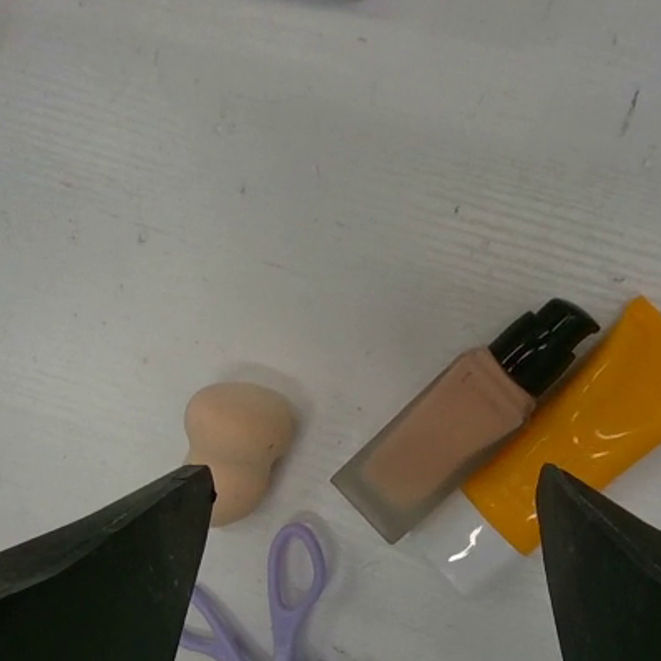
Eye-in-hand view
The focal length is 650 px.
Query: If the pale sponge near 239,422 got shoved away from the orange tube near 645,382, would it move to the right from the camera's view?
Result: no
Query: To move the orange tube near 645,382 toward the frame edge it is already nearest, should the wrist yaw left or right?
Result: left
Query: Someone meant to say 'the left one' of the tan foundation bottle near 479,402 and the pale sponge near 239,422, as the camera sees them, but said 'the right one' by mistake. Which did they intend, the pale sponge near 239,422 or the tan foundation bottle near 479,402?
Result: the pale sponge
